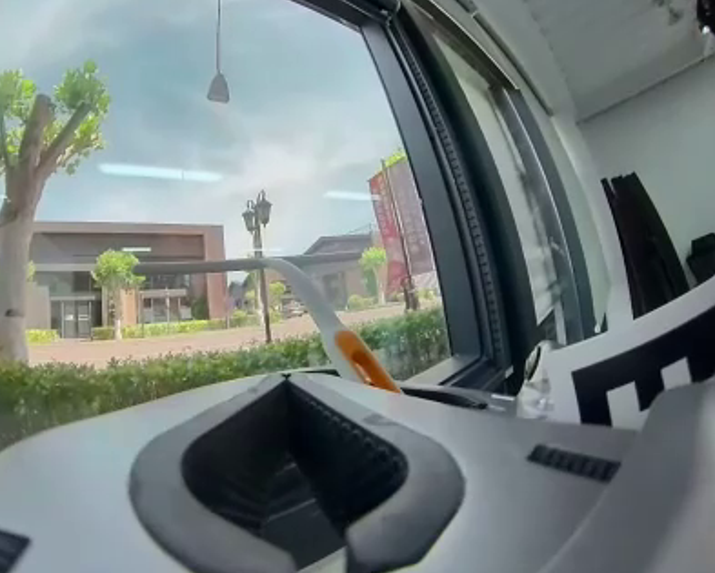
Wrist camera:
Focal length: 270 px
Q1. For my depth test, please say which of point x=533, y=328 and point x=246, y=428 is the farther object.
A1. Farther: point x=533, y=328

Q2. So how far away from us is point x=144, y=160 in this picture? In centimeters, please.
A2. It's 22.6cm away.

Q3. From where the camera is, is point x=475, y=77 the more distant one compared to point x=512, y=251? Return a boolean.
A3. true

